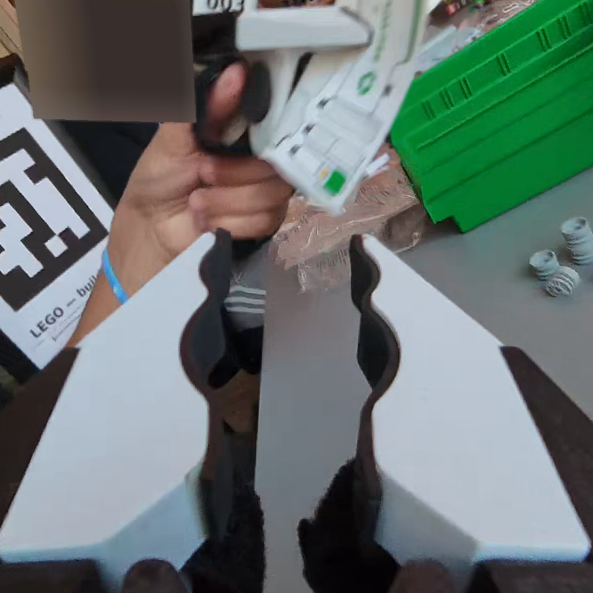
- Do you think the point at <284, 106> or the point at <36, 139> is closer to the camera?
- The point at <284, 106>
- Of the point at <302, 257> and the point at <176, 210>, which has the smaller depth?
- The point at <176, 210>
- How far is it from the point at <176, 210> over to the point at <284, 106>?
- 0.113 m
- Along the viewing direction, how far away is the point at <535, 4>?
- 0.565 m
- Tell me the distance between the camera and the point at <274, 335>.
- 0.553 m
